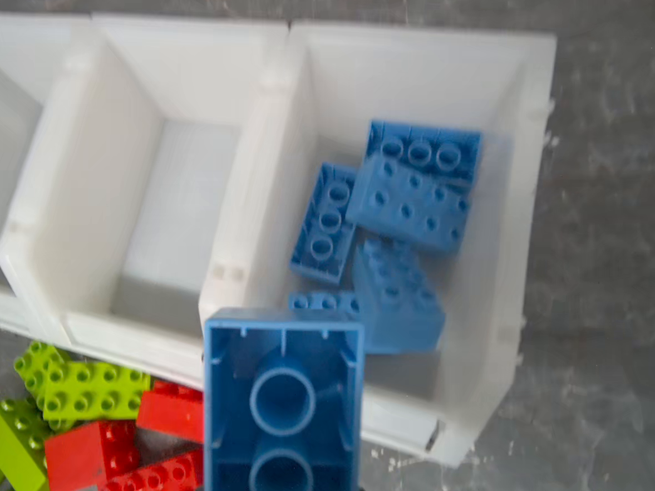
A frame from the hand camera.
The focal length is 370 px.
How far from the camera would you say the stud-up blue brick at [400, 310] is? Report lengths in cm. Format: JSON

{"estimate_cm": 17.0}

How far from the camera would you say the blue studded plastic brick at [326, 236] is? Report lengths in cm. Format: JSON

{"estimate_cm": 22.0}

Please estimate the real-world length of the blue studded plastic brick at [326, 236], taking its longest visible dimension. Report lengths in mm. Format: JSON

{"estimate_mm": 66}

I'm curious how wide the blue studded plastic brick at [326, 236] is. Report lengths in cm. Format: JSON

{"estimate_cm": 3.0}

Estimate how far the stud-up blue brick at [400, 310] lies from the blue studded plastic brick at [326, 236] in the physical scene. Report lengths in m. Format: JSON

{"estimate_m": 0.069}

